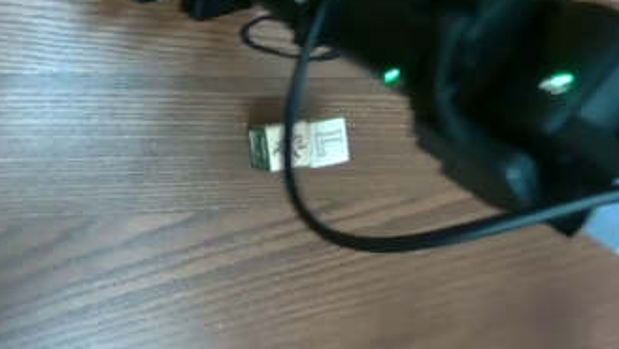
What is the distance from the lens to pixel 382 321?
491 millimetres

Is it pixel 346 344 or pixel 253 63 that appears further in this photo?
pixel 346 344

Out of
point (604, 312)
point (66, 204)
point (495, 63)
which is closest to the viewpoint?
point (495, 63)

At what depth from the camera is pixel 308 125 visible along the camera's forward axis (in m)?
0.41

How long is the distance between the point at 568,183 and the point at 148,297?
265mm

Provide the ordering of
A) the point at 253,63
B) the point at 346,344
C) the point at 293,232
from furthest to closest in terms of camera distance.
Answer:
the point at 346,344 → the point at 293,232 → the point at 253,63

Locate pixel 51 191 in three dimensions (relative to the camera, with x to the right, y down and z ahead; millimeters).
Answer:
(-158, 10, 358)

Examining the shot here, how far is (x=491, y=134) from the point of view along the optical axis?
0.25m

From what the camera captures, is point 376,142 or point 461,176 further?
point 376,142

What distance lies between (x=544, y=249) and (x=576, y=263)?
1.73 inches

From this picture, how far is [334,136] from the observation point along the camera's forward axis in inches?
16.49

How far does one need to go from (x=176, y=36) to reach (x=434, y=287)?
28.7cm

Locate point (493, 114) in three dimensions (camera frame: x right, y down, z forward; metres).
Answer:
(0.069, -0.023, 0.245)

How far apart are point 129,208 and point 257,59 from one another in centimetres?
13.3

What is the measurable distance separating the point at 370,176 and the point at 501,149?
0.770 ft

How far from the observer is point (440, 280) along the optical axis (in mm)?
517

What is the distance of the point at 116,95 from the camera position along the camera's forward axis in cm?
37.3

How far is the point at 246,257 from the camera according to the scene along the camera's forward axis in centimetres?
42.8

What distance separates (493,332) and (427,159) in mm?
169

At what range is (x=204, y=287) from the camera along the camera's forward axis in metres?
0.41

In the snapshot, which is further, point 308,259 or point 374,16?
point 308,259

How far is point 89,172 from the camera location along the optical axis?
14.52 inches

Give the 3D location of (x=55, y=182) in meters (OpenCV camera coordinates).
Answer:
(-0.156, 0.005, 0.359)
